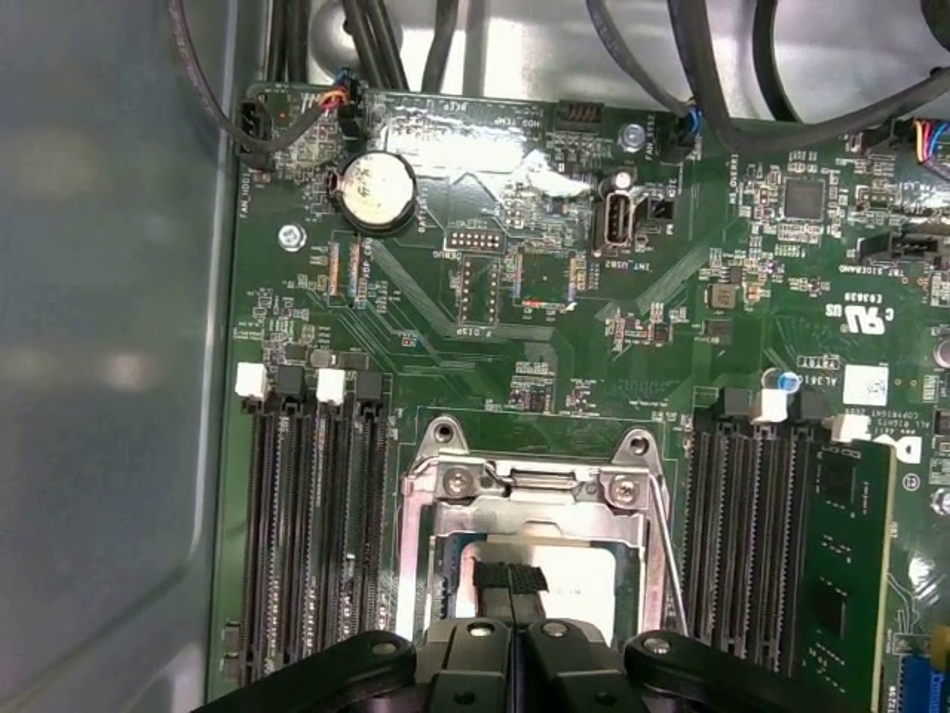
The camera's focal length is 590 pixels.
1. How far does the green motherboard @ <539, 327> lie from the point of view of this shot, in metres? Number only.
0.171
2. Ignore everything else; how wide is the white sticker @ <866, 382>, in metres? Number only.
0.013
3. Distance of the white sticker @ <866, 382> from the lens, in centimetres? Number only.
17.3
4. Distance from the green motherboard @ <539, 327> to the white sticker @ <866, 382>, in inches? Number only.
3.9
